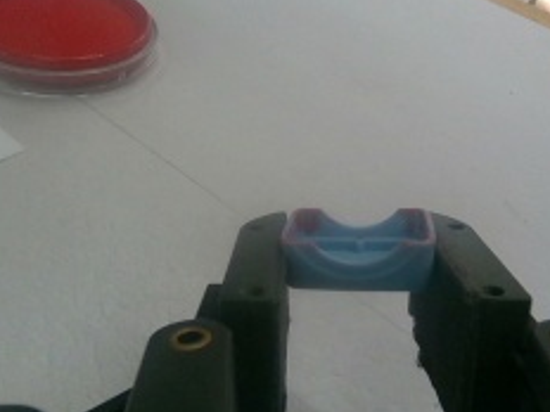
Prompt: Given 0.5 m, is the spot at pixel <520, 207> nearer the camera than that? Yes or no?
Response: Yes.

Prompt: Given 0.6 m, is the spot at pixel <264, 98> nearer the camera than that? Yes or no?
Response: Yes.

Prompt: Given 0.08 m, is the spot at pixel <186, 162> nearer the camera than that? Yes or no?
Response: No.

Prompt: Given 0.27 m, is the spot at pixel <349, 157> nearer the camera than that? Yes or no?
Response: Yes.

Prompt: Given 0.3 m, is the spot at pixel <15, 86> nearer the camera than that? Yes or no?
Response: Yes.

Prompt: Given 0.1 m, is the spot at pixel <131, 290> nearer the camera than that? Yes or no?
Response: No.

